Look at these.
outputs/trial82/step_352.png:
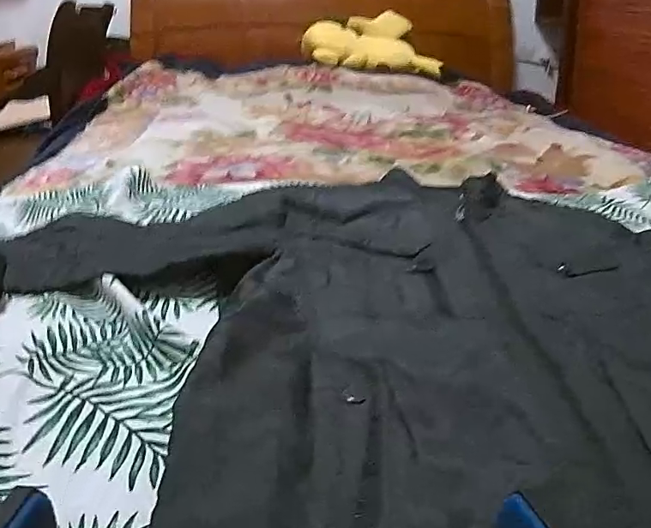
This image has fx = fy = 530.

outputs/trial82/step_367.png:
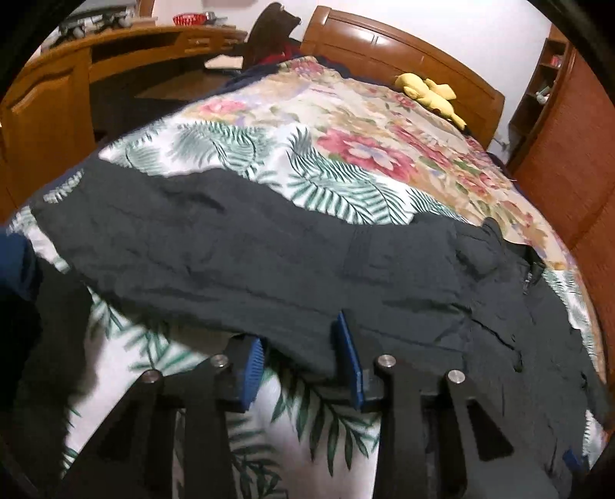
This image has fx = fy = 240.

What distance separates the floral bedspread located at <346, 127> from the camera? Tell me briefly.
It's 0.478 m away.
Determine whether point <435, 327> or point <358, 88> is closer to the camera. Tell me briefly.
Pretty sure it's point <435, 327>.
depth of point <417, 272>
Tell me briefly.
It's 0.168 m away.
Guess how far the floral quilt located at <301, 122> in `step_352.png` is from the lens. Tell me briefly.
1.223 m or so.
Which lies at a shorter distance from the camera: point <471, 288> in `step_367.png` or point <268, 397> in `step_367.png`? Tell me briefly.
Point <268, 397> in `step_367.png`.
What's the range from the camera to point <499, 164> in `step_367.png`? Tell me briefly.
The depth is 1.045 m.
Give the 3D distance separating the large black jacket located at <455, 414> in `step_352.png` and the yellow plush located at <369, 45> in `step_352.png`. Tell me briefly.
I get 1.665 m.
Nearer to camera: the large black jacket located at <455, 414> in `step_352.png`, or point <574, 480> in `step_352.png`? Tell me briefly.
Point <574, 480> in `step_352.png` is nearer the lens.
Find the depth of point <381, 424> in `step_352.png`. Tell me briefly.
The depth is 0.279 m.
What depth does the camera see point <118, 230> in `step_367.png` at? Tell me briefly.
The depth is 0.127 m.
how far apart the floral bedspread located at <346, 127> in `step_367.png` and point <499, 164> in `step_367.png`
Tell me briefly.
About 1.304 m apart.
